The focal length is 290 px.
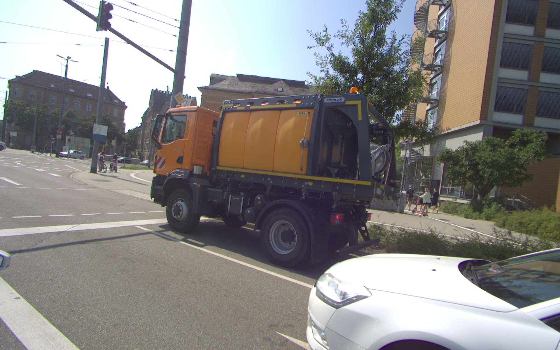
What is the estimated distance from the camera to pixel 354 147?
270 inches

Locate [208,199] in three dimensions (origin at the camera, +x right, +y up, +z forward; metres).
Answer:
(-1.62, -0.35, 6.46)

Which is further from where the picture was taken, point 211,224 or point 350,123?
point 211,224

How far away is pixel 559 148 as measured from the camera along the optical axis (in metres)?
24.6

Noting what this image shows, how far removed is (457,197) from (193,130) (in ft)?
88.7

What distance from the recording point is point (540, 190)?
2238 cm

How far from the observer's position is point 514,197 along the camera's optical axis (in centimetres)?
2339

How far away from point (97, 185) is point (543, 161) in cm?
3112

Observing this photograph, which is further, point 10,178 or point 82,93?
point 82,93

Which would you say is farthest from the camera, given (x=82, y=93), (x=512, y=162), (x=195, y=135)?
(x=82, y=93)

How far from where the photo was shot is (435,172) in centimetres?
3138

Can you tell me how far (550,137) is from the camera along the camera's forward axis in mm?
24687

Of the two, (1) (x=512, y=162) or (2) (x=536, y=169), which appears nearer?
(1) (x=512, y=162)

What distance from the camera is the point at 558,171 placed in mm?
21127

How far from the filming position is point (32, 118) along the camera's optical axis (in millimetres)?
63806

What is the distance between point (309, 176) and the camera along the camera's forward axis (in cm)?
504

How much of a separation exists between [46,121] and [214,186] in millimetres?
79951

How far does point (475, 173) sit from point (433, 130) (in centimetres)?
2014

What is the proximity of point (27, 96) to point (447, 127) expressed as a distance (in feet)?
308

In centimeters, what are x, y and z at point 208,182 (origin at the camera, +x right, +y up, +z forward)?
(-175, 1, 692)

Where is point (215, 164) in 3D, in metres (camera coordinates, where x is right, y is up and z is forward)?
(-1.70, 0.46, 7.42)

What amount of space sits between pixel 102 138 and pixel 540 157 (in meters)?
31.6

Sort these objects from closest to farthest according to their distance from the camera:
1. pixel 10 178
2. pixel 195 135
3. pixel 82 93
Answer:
pixel 195 135
pixel 10 178
pixel 82 93
